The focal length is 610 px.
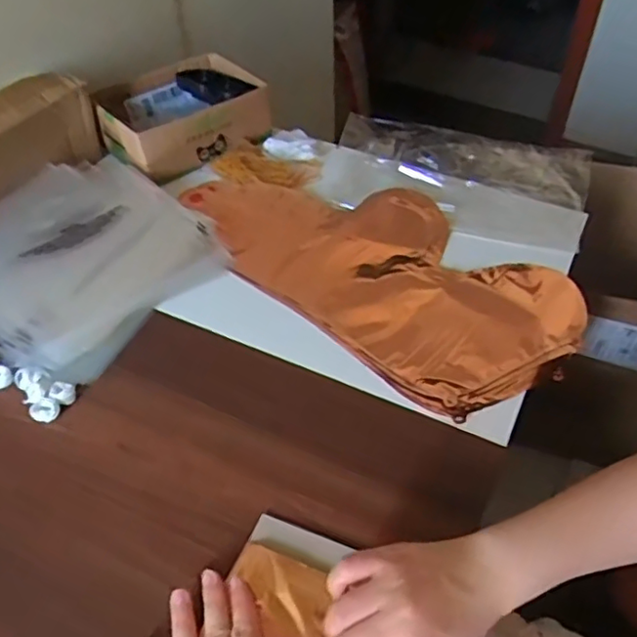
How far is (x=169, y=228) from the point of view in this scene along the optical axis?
657 mm

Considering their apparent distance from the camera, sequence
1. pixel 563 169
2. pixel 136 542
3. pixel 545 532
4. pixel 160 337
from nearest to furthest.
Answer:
pixel 545 532, pixel 136 542, pixel 160 337, pixel 563 169

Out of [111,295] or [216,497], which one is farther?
[111,295]

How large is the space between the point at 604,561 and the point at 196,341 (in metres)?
0.38

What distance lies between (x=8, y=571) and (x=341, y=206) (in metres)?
0.47

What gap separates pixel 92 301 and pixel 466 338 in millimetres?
353

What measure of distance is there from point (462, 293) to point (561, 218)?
19.2 centimetres

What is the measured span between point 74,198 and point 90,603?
435 mm

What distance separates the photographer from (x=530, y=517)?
401 millimetres

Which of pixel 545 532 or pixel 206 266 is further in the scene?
pixel 206 266

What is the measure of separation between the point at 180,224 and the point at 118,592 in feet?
1.22

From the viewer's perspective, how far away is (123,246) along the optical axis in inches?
24.96

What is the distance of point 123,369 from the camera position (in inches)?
21.76

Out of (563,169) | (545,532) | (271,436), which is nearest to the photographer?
(545,532)

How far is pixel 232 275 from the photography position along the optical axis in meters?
0.63

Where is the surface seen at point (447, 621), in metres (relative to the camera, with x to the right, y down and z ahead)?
(0.076, 0.178, 0.350)

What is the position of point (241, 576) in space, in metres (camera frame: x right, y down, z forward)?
(-0.052, 0.178, 0.419)

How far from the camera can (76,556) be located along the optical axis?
0.44 metres

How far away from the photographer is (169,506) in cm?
46.7

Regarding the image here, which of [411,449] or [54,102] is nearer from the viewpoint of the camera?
[411,449]

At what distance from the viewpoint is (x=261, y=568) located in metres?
0.42

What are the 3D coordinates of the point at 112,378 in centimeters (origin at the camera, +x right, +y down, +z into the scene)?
(-18.0, 5.3, 54.6)

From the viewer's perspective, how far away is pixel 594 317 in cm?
74.7
